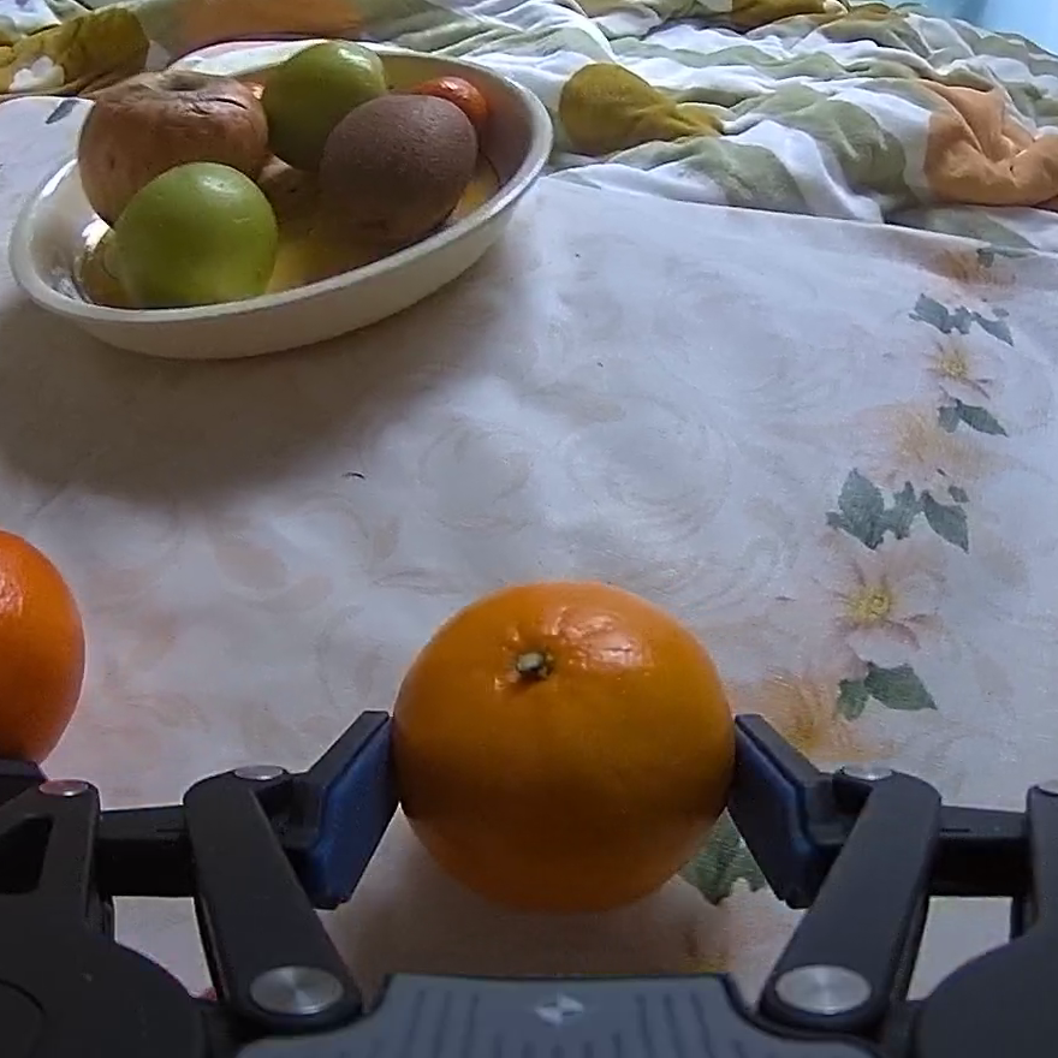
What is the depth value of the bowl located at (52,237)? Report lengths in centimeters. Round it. Roughly 28 cm.
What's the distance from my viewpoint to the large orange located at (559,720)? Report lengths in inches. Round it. Roughly 4 in.
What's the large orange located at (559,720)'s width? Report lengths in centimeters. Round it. Roughly 5 cm.
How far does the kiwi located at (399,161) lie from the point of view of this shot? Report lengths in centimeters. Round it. Roughly 26 cm.
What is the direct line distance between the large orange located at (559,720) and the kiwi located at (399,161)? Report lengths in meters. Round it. Roughly 0.21 m.
